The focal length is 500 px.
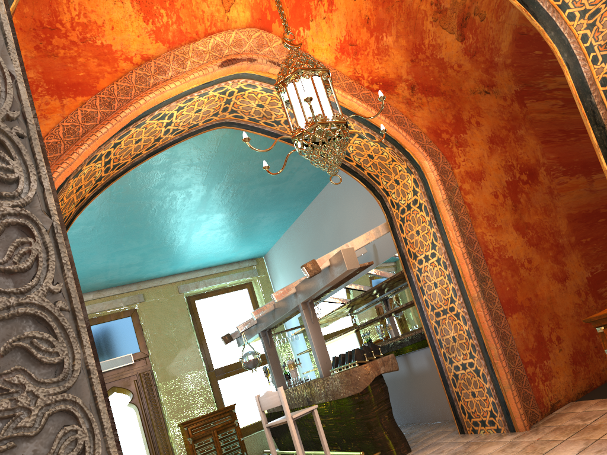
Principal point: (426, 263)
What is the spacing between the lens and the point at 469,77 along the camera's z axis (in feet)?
21.7

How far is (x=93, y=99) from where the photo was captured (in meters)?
4.11

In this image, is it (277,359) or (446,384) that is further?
(277,359)

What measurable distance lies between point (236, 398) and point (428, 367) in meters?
5.87

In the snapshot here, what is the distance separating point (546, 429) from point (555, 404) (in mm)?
702

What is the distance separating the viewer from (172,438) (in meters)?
10.5

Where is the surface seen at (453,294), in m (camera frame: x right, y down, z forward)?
(0.33, 0.36, 5.87)

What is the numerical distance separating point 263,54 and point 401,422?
20.2 ft

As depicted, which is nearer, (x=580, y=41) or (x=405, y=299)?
(x=580, y=41)

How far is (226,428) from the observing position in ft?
34.6

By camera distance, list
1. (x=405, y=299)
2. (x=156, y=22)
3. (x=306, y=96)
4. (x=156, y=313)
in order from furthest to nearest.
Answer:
(x=156, y=313) > (x=405, y=299) > (x=156, y=22) > (x=306, y=96)

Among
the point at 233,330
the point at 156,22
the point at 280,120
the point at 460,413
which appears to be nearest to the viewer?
the point at 156,22

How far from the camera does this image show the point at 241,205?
8.64 meters

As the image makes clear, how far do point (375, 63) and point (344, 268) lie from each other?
2389mm

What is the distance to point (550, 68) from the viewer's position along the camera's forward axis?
7.61 m

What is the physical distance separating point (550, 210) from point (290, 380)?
4.82m

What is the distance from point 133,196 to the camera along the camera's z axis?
22.6 feet

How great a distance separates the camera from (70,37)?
160 inches

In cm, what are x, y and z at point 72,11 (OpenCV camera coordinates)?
(-286, -202, 404)

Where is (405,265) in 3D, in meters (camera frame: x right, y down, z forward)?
(-0.26, 0.03, 6.55)

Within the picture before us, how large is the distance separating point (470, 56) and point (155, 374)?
8.96 metres

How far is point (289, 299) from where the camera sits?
296 inches
